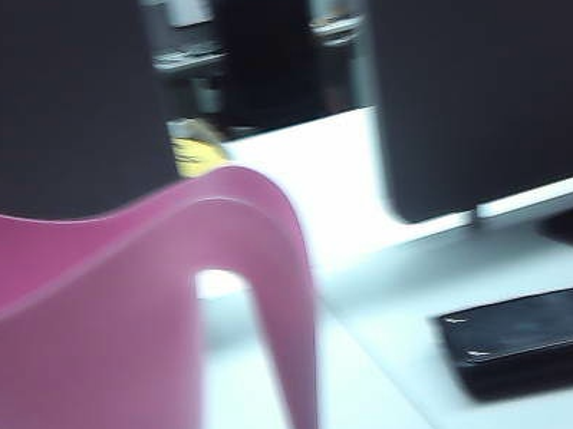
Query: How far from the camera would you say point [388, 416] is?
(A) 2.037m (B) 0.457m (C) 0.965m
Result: B
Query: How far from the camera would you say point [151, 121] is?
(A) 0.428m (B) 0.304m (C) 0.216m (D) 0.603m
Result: D
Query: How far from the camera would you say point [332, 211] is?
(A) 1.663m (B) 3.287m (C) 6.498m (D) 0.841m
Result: D
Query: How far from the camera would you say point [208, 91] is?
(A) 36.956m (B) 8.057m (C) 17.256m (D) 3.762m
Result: D
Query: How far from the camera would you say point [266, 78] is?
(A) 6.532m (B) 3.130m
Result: B
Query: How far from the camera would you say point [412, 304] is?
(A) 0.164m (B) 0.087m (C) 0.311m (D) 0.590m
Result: D
